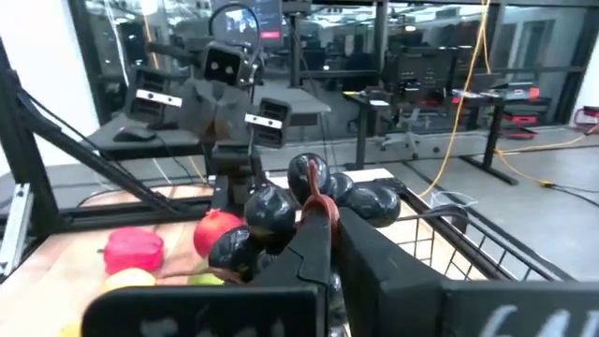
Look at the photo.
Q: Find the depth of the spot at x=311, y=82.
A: Roughly 3.51 m from the viewpoint.
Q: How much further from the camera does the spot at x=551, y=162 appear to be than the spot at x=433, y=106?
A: The gap is 0.94 m.
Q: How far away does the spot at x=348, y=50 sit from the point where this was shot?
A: Roughly 3.52 m.
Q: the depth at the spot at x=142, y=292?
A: That's 0.03 m.
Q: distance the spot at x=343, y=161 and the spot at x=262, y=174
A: Estimated: 2.58 m.
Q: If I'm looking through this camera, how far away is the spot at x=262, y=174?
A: Close to 0.65 m.
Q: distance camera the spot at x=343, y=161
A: I'd say 3.18 m.
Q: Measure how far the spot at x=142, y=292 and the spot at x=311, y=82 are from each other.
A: 3.61 m or so.
